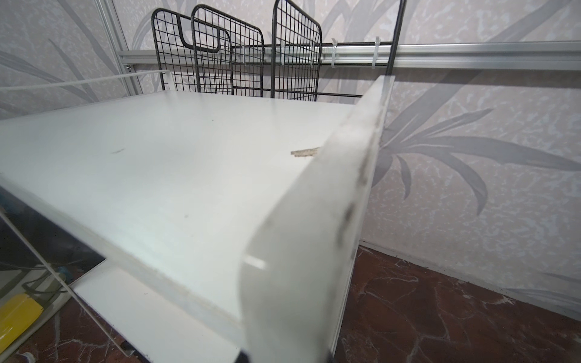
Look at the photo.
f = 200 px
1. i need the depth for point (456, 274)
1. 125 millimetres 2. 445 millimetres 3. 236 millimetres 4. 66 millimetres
2
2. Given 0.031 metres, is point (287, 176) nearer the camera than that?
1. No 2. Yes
1
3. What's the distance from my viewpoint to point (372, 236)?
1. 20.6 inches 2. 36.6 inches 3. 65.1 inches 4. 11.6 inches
1
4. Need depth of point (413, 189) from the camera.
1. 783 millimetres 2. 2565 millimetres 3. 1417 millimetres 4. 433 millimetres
4
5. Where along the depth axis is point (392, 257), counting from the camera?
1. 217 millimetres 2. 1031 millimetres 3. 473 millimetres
3
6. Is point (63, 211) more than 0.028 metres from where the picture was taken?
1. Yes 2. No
1
